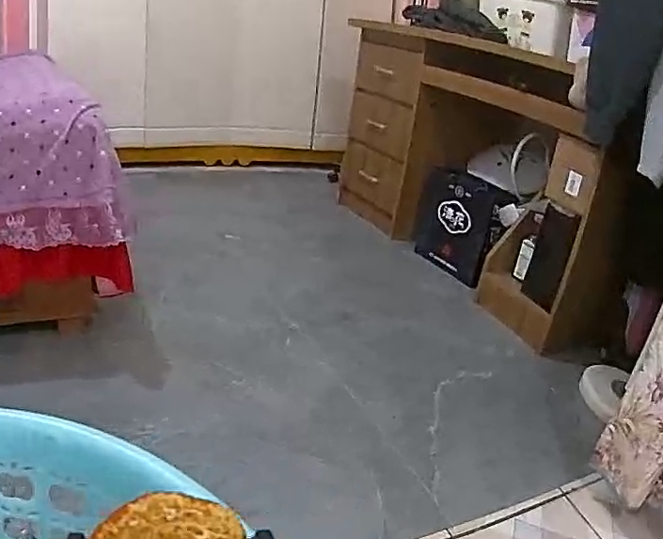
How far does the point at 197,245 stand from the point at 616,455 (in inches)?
49.80

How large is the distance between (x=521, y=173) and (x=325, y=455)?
3.879 feet

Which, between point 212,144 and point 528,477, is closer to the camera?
point 528,477

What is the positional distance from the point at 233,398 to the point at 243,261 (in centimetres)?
65.2

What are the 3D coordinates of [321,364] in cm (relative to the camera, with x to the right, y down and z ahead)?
(-2.1, 19.9, 121.9)

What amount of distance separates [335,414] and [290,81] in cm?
191.0

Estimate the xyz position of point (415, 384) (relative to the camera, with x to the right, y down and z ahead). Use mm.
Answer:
(184, 236, 1223)

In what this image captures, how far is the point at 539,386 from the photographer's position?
1.33 metres

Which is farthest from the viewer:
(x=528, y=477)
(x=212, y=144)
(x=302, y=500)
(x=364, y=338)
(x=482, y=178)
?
(x=212, y=144)

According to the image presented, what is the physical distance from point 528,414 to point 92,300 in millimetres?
968

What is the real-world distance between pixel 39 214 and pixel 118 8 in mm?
1550

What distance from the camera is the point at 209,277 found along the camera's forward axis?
1.51 meters

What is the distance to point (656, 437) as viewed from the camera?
869 millimetres

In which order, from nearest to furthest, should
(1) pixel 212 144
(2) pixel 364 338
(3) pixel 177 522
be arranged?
1. (3) pixel 177 522
2. (2) pixel 364 338
3. (1) pixel 212 144

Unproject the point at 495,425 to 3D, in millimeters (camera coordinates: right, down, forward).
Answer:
(352, 301, 1149)

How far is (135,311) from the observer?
1.28 metres

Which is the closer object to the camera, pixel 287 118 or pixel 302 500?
pixel 302 500

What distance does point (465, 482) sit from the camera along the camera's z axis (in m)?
0.97

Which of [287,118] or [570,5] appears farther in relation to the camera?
[287,118]

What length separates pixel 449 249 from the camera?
1.86m

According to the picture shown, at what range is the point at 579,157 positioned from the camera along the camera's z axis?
53.41 inches

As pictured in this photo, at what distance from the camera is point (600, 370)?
141.1cm

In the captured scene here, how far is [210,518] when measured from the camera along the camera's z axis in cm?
10.6
